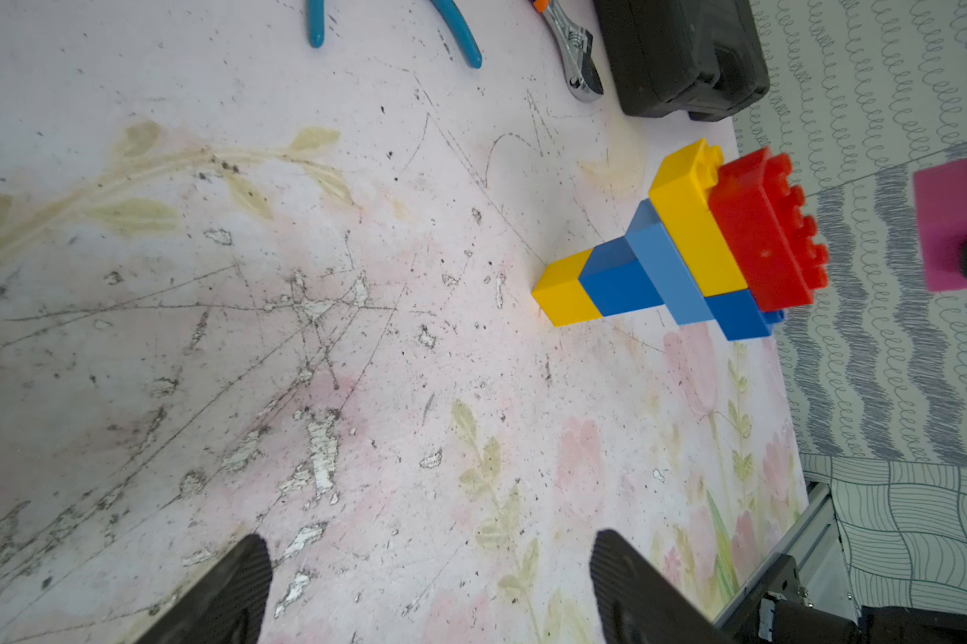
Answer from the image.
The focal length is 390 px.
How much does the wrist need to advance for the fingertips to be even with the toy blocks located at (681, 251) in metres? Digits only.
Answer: 0.128
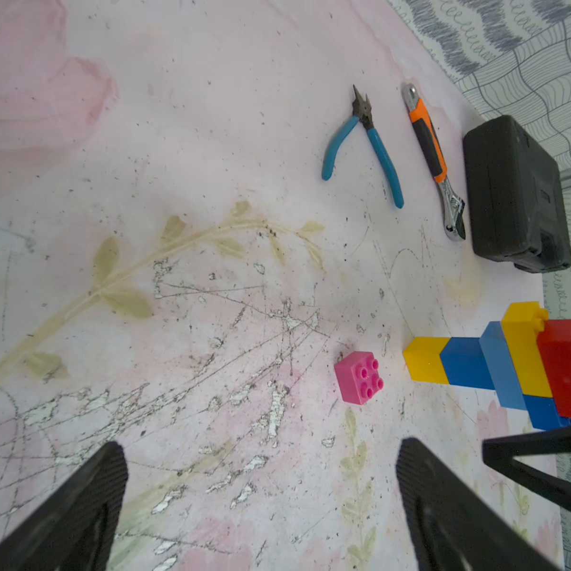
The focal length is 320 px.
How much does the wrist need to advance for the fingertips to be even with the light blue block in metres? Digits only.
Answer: 0.145
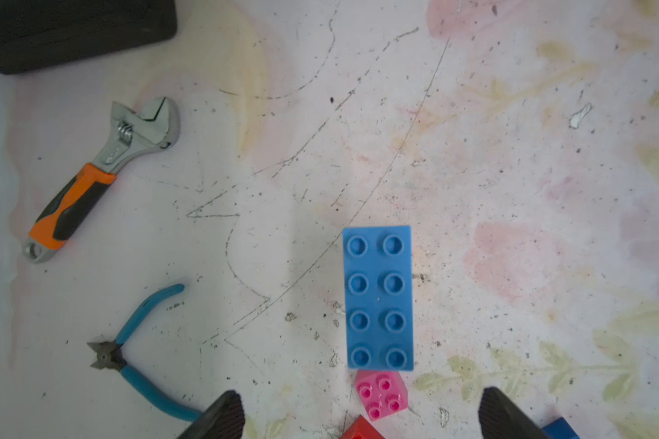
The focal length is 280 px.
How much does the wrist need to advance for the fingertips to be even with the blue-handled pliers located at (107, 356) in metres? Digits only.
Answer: 0.128
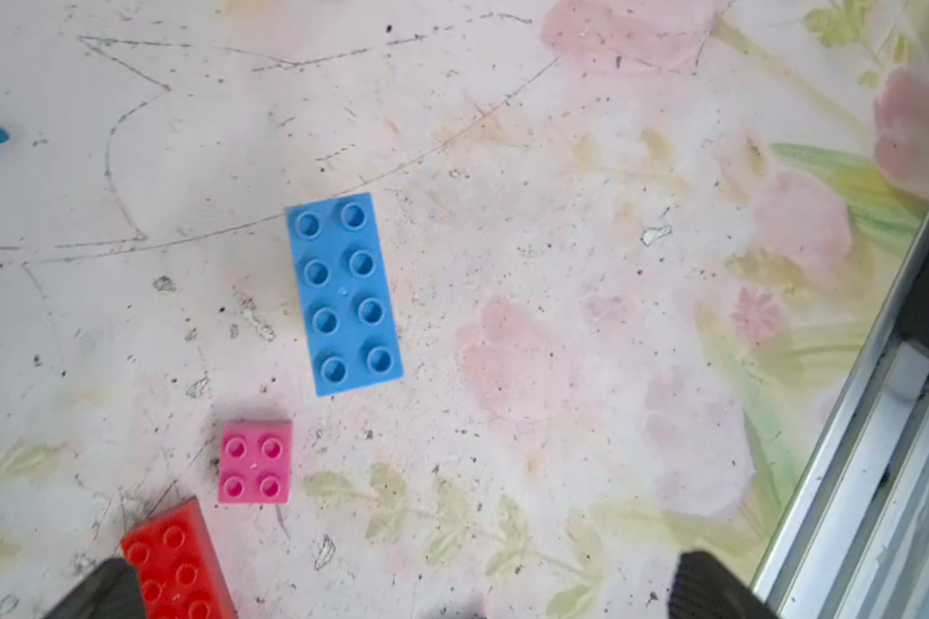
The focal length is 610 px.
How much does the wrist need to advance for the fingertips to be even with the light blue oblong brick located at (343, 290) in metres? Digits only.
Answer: 0.124
